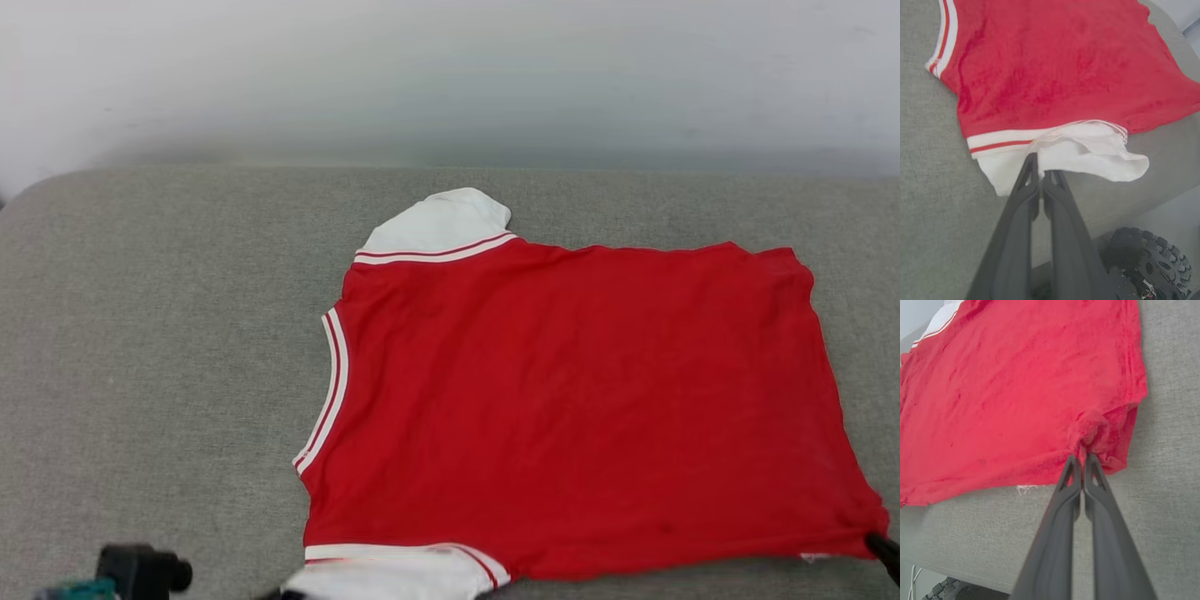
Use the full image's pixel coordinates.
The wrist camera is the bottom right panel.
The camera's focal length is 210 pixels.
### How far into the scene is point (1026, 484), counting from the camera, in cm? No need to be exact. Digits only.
20

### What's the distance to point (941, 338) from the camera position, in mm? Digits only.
365

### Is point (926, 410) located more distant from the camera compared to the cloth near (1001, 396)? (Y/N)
Y

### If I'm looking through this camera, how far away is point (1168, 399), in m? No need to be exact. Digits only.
0.15

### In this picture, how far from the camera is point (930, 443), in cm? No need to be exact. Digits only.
30

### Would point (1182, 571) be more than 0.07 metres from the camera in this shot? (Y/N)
Y

